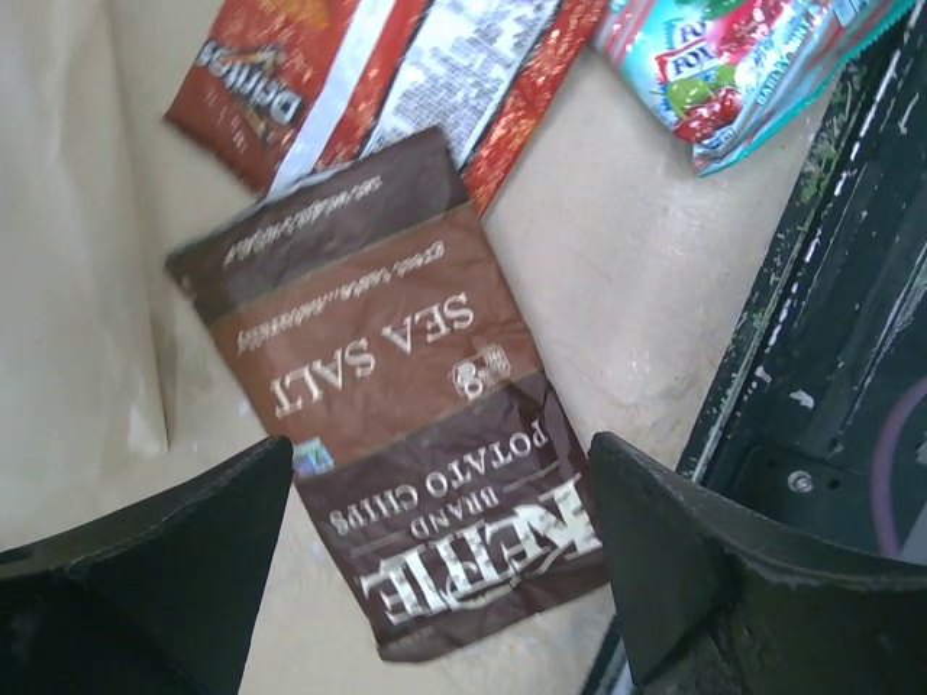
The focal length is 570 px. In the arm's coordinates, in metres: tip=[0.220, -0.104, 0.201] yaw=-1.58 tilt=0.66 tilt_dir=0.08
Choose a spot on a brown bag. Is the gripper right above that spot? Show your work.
Brown bag: pixel (355, 303)
Going straight down, the gripper lands at: (472, 347)
Error right in the image ~ -0.062 m
Error up in the image ~ 0.024 m
Image right, in the arm's axes = (cos(yaw), sin(yaw)) = (cos(-1.58), sin(-1.58)) = (-0.009, -1.000)
Image up, in the arm's axes = (-sin(yaw), cos(yaw)) = (1.000, -0.009)
Move = error right * image right + error up * image up = -0.062 * (-0.009, -1.000) + 0.024 * (1.000, -0.009) = (0.025, 0.062) m
Target = tip + move = (0.220, -0.104) + (0.025, 0.062) = (0.245, -0.042) m
Length of the move = sqrt(0.025**2 + 0.062**2) = 0.067 m
Lined up (within 0.02 m)? 0.067 >= 0.02, so no
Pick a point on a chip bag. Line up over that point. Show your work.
Chip bag: pixel (726, 71)
Going straight down, the gripper lands at: (472, 347)
Error right in the image ~ 0.123 m
Error up in the image ~ 0.139 m
Image right, in the arm's axes = (cos(yaw), sin(yaw)) = (cos(-1.58), sin(-1.58)) = (-0.009, -1.000)
Image up, in the arm's axes = (-sin(yaw), cos(yaw)) = (1.000, -0.009)
Move = error right * image right + error up * image up = 0.123 * (-0.009, -1.000) + 0.139 * (1.000, -0.009) = (0.138, -0.124) m
Target = tip + move = (0.220, -0.104) + (0.138, -0.124) = (0.358, -0.228) m
Length of the move = sqrt(0.138**2 + (-0.124)**2) = 0.186 m
Lined up before the move (within 0.02 m)? 0.186 >= 0.02, so no
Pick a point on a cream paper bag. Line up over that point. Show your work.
Cream paper bag: pixel (81, 416)
Going straight down, the gripper lands at: (472, 347)
Error right in the image ~ -0.187 m
Error up in the image ~ -0.027 m
Image right, in the arm's axes = (cos(yaw), sin(yaw)) = (cos(-1.58), sin(-1.58)) = (-0.009, -1.000)
Image up, in the arm's axes = (-sin(yaw), cos(yaw)) = (1.000, -0.009)
Move = error right * image right + error up * image up = -0.187 * (-0.009, -1.000) + (-0.027) * (1.000, -0.009) = (-0.025, 0.187) m
Target = tip + move = (0.220, -0.104) + (-0.025, 0.187) = (0.195, 0.083) m
Length of the move = sqrt((-0.025)**2 + 0.187**2) = 0.189 m
Lined up before the move (within 0.02 m)? 0.189 >= 0.02, so no
